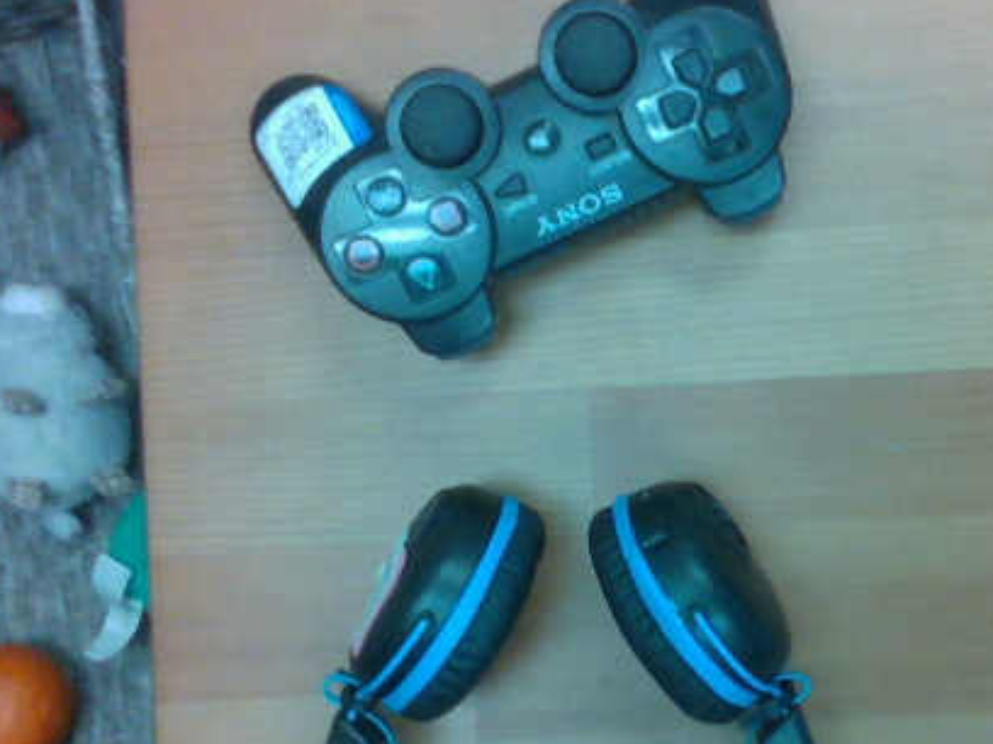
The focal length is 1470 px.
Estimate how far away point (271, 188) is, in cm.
44.3
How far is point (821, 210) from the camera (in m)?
0.43
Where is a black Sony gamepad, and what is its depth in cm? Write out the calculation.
Position in the image: (653, 93)
Opposite edges: (314, 246), (772, 29)
Span in pixels = √((772 - 314)² + (246 - 29)²) = 507 px
Physical span ≈ 13.2 cm
Depth = focal length · physical span / span in pixels = 1470 · 13.2 / 507 = 38.3 cm
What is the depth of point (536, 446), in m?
0.43
